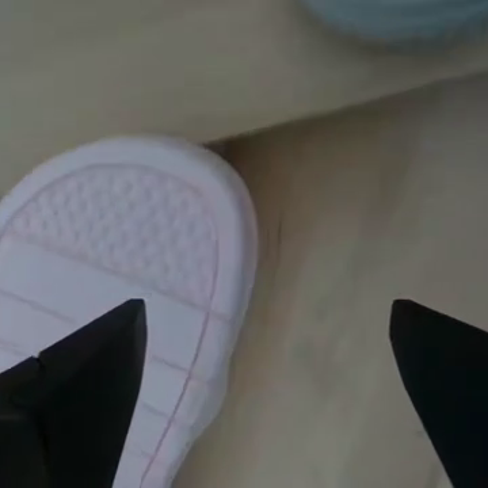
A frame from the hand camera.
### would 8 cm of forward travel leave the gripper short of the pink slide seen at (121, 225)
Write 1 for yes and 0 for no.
0

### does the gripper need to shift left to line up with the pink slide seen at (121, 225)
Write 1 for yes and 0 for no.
1

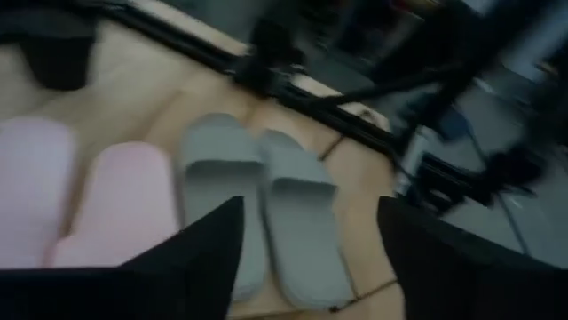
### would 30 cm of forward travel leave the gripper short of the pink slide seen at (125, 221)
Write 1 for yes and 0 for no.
0

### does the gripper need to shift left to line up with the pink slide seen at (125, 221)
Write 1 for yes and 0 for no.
1

